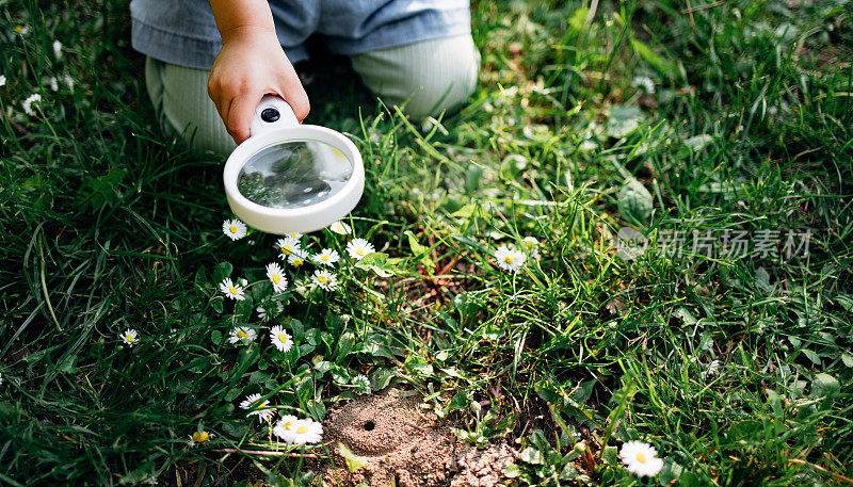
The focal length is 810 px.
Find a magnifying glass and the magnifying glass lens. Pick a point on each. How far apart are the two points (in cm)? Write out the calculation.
Magnifying glass: pixel (292, 173), depth ≈ 51.8 cm
Magnifying glass lens: pixel (294, 174), depth ≈ 51.8 cm
Gap across the image ≈ 0.2 cm
Depth gap = 51.8 - 51.8 = 0.0 cm
Total distance = √(gap across the image² + depth gap²) = √(0.2² + 0.0²) = 0.2 cm
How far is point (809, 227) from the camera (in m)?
0.616
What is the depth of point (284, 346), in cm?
52.9
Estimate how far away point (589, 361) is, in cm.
54.9
